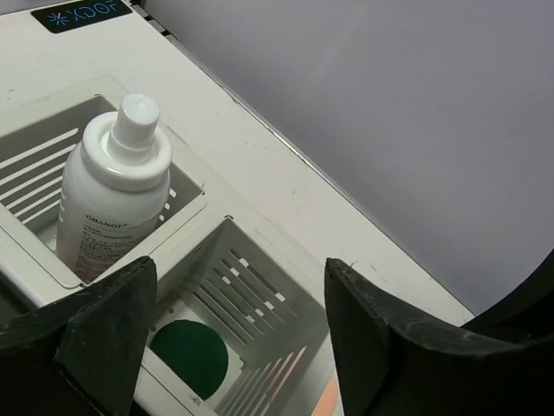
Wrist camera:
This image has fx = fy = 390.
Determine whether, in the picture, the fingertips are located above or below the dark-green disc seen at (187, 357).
In the picture, the fingertips are above the dark-green disc seen at (187, 357).
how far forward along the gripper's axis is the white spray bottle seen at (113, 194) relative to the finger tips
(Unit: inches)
I'd say 0.8 inches.
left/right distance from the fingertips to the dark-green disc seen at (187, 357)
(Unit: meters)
It's 0.037 meters to the left.
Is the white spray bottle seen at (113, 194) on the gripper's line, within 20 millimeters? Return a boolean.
False
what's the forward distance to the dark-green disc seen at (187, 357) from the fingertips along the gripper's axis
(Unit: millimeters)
It's 10 millimeters.
